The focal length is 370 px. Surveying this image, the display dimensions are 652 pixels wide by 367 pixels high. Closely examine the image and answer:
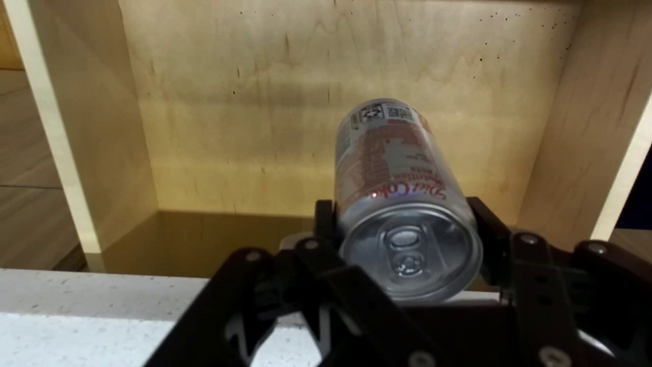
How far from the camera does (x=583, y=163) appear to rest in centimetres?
26.0

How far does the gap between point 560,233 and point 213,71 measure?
29.8 cm

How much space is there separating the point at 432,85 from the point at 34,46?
0.862 ft

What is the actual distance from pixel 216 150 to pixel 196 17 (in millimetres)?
108

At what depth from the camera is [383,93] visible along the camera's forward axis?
30.2cm

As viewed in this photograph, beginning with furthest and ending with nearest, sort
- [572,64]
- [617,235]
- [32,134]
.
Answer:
[32,134] > [617,235] > [572,64]

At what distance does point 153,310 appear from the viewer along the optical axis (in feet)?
0.71

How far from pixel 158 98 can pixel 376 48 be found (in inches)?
7.21

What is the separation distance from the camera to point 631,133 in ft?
0.72

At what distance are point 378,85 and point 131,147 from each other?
0.21 metres

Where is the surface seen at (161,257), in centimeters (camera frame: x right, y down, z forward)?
(-16.6, 7.7, 36.8)

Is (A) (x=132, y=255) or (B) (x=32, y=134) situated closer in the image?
(A) (x=132, y=255)

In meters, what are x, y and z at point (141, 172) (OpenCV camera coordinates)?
(-0.163, -0.006, 0.324)

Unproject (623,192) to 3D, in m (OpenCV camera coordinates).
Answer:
(0.185, 0.009, 0.234)

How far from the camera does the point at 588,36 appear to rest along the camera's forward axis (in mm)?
262

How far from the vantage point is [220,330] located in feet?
0.28

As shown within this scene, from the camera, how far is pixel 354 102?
0.31 metres

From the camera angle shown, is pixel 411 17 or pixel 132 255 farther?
pixel 132 255

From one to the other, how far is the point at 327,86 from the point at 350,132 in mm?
120

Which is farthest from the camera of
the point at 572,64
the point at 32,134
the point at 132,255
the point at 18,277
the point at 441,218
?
the point at 32,134

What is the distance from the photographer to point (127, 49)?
292 millimetres

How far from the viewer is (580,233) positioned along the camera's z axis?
0.26 m

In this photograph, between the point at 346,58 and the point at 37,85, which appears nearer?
the point at 37,85
